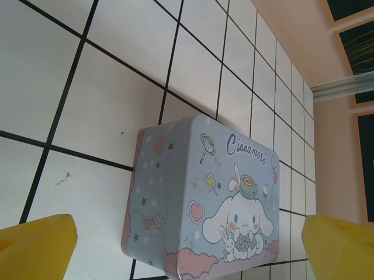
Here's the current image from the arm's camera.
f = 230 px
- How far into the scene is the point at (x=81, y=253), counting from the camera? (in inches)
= 7.1
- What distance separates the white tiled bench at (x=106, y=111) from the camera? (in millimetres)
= 211
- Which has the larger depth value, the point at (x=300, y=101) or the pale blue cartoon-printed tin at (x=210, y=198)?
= point at (x=300, y=101)
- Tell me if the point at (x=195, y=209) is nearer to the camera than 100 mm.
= no
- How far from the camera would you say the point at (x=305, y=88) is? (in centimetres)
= 70.3
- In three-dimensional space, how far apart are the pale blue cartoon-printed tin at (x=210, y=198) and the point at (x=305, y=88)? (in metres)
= 0.656
